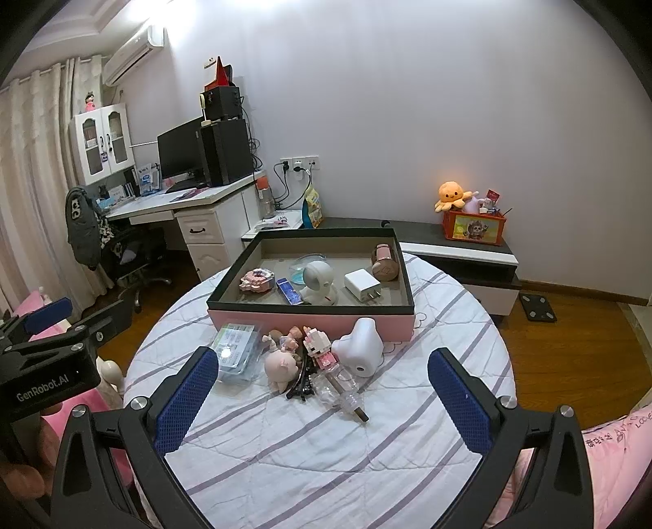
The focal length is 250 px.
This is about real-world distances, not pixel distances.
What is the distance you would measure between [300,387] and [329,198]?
1358 millimetres

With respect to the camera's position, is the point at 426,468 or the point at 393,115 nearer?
the point at 426,468

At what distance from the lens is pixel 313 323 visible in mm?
314

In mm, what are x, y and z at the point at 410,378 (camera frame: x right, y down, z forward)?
(104, 115, 263)

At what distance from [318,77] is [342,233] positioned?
3.836ft

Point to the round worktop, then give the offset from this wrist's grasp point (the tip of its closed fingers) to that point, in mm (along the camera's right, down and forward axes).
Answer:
[310, 448], offset (-12, 130, 78)

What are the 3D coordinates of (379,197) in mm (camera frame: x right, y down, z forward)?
(336, -475, 1377)

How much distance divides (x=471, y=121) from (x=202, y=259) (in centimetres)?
168.2

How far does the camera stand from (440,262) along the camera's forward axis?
110.6cm

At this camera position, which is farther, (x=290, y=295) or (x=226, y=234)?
(x=226, y=234)

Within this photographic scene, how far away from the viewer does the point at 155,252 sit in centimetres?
161.2

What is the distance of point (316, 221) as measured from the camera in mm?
1423

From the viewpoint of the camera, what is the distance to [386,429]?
0.214 meters

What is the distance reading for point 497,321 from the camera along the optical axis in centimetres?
115.3

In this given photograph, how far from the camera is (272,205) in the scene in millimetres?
1496

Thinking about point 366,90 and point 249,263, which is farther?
point 366,90

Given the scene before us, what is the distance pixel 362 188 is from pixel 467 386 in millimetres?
1436

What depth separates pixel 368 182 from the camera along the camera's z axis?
53.09 inches
